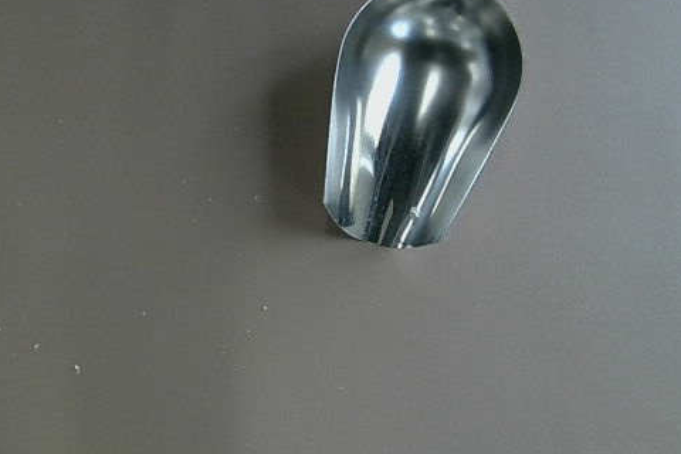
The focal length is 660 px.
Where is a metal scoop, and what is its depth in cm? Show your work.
Location: (419, 126)
Edges: (350, 25), (521, 59)
Apparent size = √((521 - 350)² + (59 - 25)²) = 174 px
True size ≈ 9.1 cm
Depth = focal length × true size / apparent size = 660 × 9.1 / 174 = 34.5 cm
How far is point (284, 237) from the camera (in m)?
0.38
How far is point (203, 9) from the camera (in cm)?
39.5
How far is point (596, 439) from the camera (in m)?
0.36
